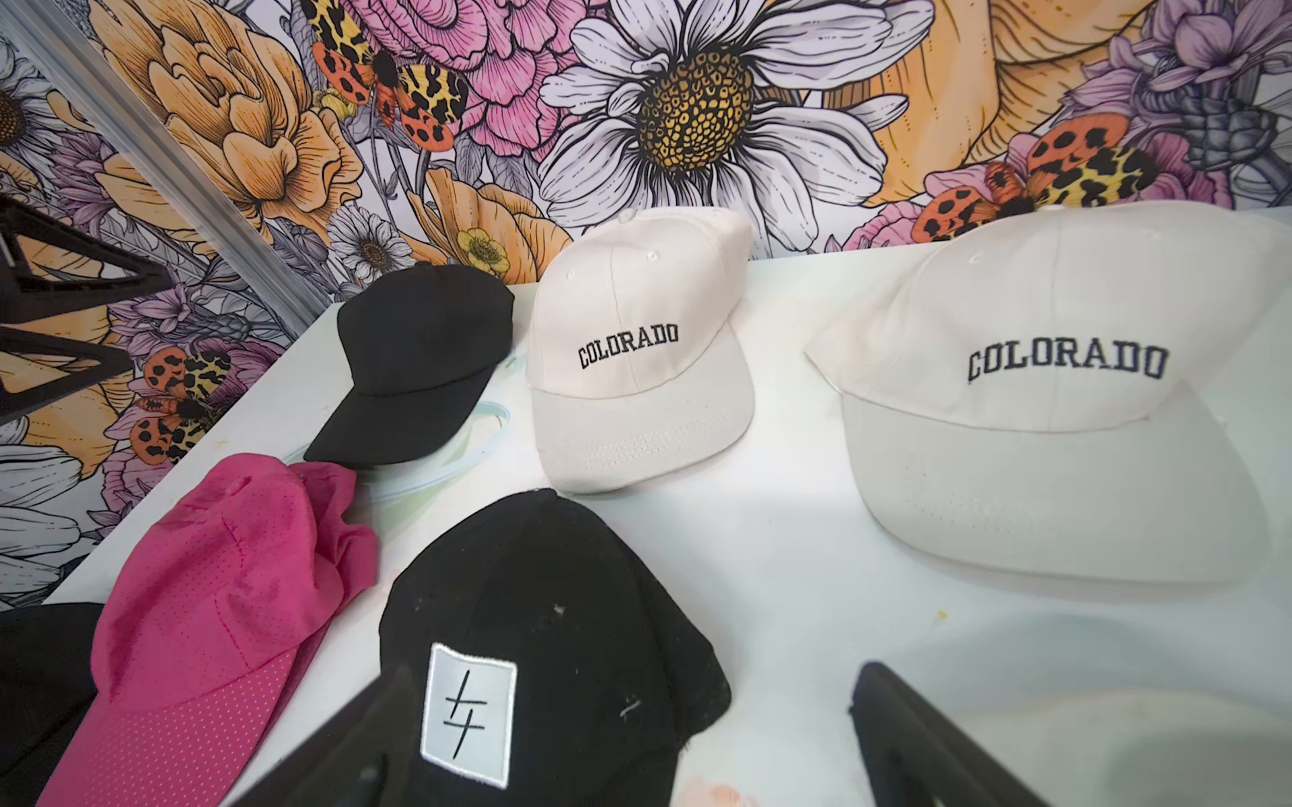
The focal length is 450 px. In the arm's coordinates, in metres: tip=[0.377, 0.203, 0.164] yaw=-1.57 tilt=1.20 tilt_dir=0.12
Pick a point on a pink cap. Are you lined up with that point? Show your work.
Pink cap: pixel (239, 575)
Spot straight below the gripper: (732, 769)
Gap right in the image: about -0.290 m
Gap up in the image: about 0.092 m
Image right, in the arm's axes = (cos(yaw), sin(yaw)) = (cos(-1.57), sin(-1.57)) = (0.001, -1.000)
Image up, in the arm's axes = (-sin(yaw), cos(yaw)) = (1.000, 0.001)
Move = gap right * image right + gap up * image up = -0.290 * (0.001, -1.000) + 0.092 * (1.000, 0.001) = (0.092, 0.290) m
Goal = tip + move = (0.377, 0.203) + (0.092, 0.290) = (0.469, 0.493) m
Distance to move = sqrt(0.092^2 + 0.290^2) = 0.304 m
Lined up (within 0.02 m)? 0.304 >= 0.02, so no
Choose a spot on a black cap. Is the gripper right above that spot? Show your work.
Black cap: pixel (424, 331)
Spot straight below the gripper: (732, 769)
Gap right in the image: about -0.240 m
Gap up in the image: about 0.311 m
Image right, in the arm's axes = (cos(yaw), sin(yaw)) = (cos(-1.57), sin(-1.57)) = (0.001, -1.000)
Image up, in the arm's axes = (-sin(yaw), cos(yaw)) = (1.000, 0.001)
Move = gap right * image right + gap up * image up = -0.240 * (0.001, -1.000) + 0.311 * (1.000, 0.001) = (0.311, 0.240) m
Goal = tip + move = (0.377, 0.203) + (0.311, 0.240) = (0.688, 0.443) m
Distance to move = sqrt(0.311^2 + 0.240^2) = 0.393 m
Lined up (within 0.02 m)? 0.393 >= 0.02, so no
